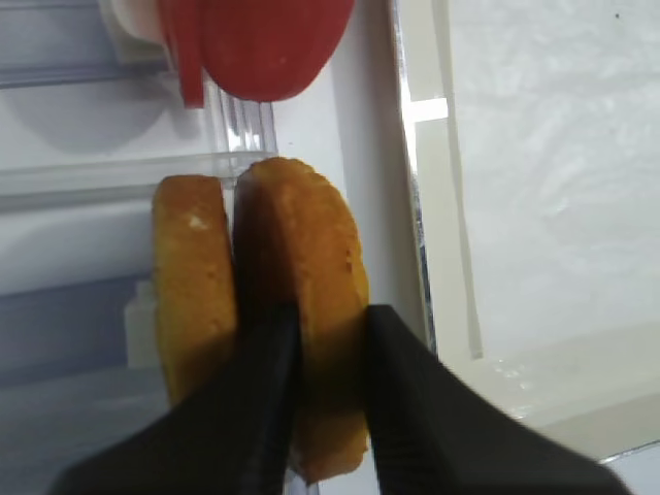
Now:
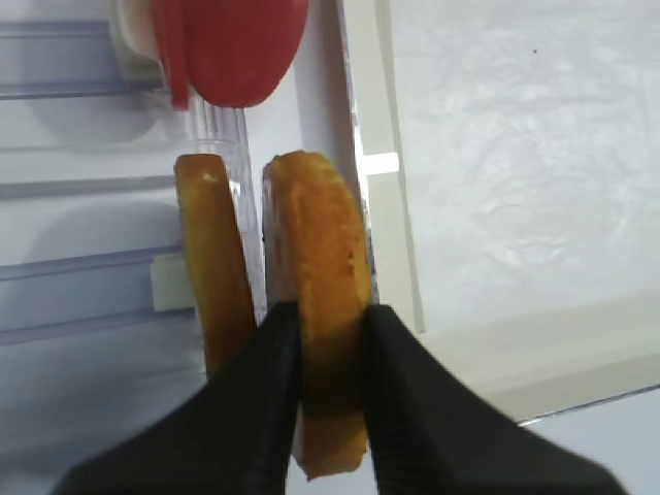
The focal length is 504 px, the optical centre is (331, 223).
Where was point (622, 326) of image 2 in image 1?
out of view
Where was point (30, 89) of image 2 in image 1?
[8, 77]
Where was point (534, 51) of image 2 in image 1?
[616, 15]
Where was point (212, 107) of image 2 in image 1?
[232, 98]
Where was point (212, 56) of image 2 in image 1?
[233, 35]
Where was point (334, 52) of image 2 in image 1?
[377, 21]
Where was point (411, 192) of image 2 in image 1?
[468, 192]
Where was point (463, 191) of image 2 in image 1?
[529, 189]
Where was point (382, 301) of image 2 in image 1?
[433, 322]
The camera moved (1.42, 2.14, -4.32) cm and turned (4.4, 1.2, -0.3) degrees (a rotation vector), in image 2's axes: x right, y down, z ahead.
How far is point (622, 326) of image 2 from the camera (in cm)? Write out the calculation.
Match in image 1: out of view, so can't triangulate
Depth ≈ 31.2 cm
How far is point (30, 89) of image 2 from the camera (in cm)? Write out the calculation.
Match in image 1: (8, 77)
Lens distortion: small
With the camera's turn undone = (8, 77) rotated by (-4.4, -1.2, 0.3) degrees = (0, 115)
Shift in x = 0 − 30 = -30 px
Pixels from centre = 0 − 331 = -331 px
Depth = (focal length × move right − pixels from centre × move ahead) ÷ shift = (504 × 1.42 − (-331) × (-4.32)) ÷ (-30) = (715.68 − 1429.92) ÷ (-30) = -714.24 ÷ (-30) = 23.8 cm
